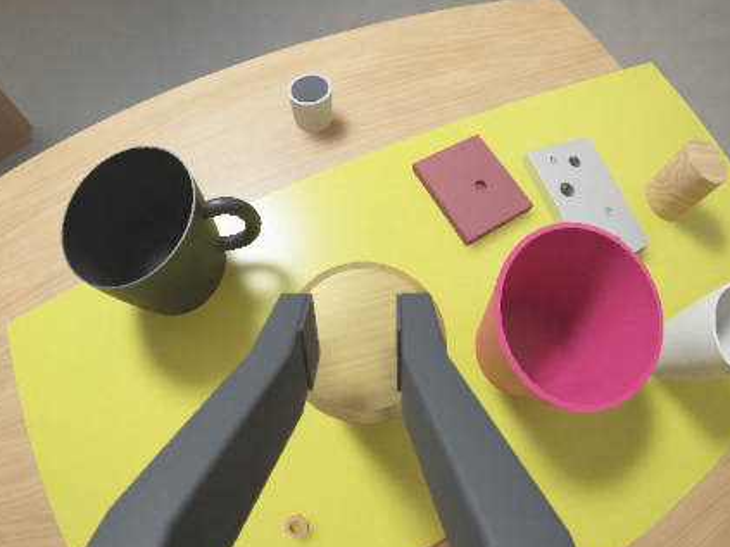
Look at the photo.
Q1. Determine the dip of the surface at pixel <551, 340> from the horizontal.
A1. ~0°

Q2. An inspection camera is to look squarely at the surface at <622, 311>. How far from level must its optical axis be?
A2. ~9°

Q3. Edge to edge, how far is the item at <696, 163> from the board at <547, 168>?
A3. ~3.2 centimeters

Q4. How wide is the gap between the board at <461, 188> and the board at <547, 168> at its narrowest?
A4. ~1.5 centimeters

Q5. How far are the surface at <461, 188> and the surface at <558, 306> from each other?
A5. ~10.3 centimeters

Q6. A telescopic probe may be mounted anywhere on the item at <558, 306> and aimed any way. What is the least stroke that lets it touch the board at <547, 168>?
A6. ~3.5 centimeters

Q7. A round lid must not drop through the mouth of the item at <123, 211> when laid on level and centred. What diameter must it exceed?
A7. ~8.3 centimeters

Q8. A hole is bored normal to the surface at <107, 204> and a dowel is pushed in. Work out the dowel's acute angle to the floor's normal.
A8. ~86°

